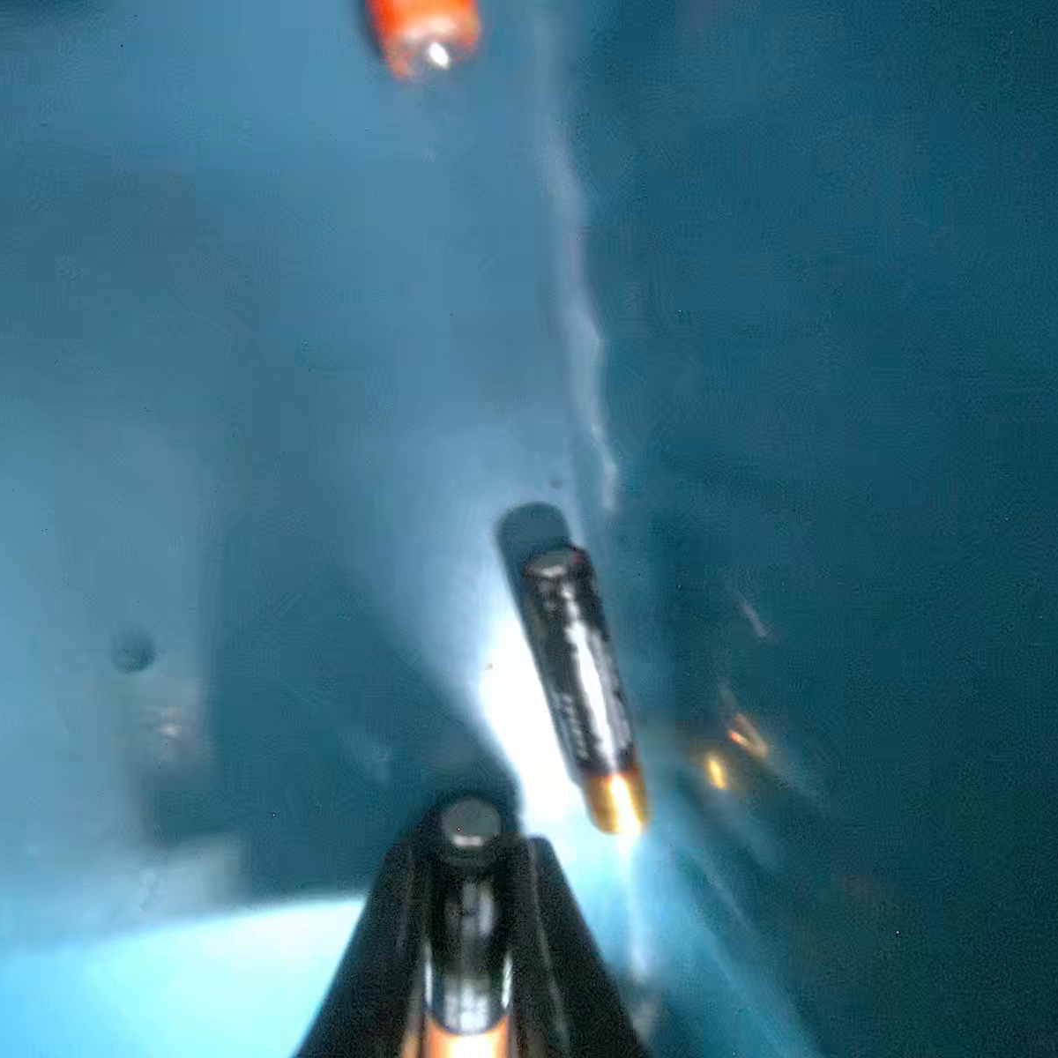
The black-and-copper battery at 562,597: how wide? In metres, please. Answer in a sentence. The true width of the black-and-copper battery at 562,597 is 0.011 metres.
Tell me the distance between the camera and the black-and-copper battery at 562,597. In metres, please. Answer in a sentence. As far as I can tell, the black-and-copper battery at 562,597 is 0.084 metres from the camera.
